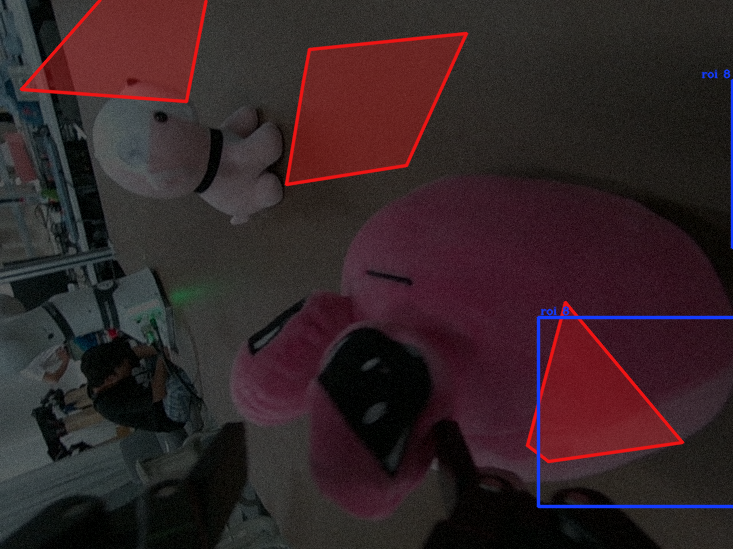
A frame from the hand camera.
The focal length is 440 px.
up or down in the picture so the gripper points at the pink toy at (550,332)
up

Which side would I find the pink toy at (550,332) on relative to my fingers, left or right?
right

